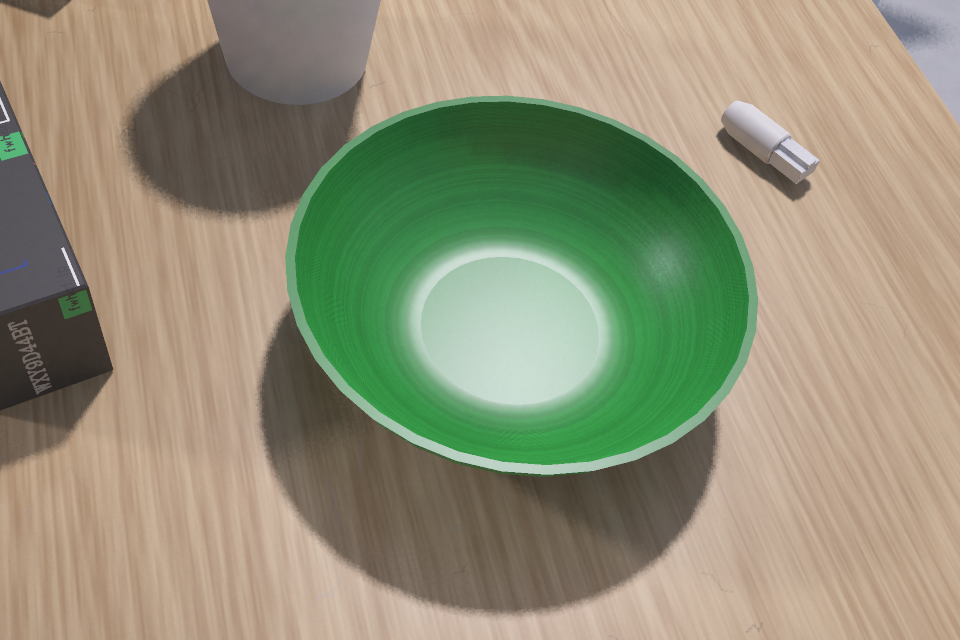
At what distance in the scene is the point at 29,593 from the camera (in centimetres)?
31.6

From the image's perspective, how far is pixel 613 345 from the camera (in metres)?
0.383

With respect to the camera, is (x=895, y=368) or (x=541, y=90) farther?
(x=541, y=90)

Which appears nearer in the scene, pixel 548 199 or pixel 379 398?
pixel 379 398

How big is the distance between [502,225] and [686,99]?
11.5 cm

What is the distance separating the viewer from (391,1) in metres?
0.482

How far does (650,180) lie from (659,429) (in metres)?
0.101

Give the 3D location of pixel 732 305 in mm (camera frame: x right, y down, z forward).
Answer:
(83, -5, 361)

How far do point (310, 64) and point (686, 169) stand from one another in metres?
0.148

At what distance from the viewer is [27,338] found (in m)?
0.327

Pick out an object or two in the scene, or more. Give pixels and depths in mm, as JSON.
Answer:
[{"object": "bowl", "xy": [521, 285], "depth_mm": 394}]

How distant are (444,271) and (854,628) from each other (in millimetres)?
178

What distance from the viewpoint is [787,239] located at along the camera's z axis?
1.398 ft

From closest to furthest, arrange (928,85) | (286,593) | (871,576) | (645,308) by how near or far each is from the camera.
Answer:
(286,593), (871,576), (645,308), (928,85)

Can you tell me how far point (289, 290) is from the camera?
1.104 ft

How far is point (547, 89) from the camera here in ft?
1.510

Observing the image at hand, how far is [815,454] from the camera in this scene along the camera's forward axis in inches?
14.61

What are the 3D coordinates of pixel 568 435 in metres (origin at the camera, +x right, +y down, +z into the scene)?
(0.028, 0.037, 0.354)
